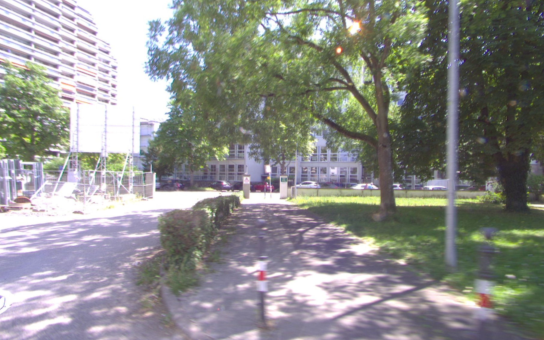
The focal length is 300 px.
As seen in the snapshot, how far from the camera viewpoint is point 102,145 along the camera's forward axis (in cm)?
2210

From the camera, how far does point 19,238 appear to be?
795cm

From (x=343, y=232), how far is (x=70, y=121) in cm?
2799

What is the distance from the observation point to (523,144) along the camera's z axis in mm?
11435

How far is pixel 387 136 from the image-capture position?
10.7 m

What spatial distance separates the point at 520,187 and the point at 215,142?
1361 centimetres

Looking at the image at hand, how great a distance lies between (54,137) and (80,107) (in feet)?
19.2

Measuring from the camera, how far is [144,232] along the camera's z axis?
8.75m

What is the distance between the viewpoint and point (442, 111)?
56.4 ft

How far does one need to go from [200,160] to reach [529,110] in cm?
3783

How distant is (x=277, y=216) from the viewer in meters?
10.4

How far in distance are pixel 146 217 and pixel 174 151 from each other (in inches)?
1157

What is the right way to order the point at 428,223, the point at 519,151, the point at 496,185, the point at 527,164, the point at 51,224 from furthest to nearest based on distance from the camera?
1. the point at 496,185
2. the point at 527,164
3. the point at 519,151
4. the point at 51,224
5. the point at 428,223

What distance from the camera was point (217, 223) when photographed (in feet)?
26.2

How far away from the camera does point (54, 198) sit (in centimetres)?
1632

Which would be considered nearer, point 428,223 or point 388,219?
point 428,223

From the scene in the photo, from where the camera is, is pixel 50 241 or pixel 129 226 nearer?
pixel 50 241

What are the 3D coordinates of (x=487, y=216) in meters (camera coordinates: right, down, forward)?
(8.38, 1.73, 11.39)

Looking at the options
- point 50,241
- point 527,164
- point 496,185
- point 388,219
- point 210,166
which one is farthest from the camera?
point 210,166

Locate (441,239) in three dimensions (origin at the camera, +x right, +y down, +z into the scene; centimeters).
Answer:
(378, 149, 651)

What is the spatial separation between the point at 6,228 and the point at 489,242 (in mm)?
13917

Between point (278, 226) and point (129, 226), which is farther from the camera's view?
point (129, 226)

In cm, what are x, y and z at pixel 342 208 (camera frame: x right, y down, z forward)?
(336, 177, 1396)
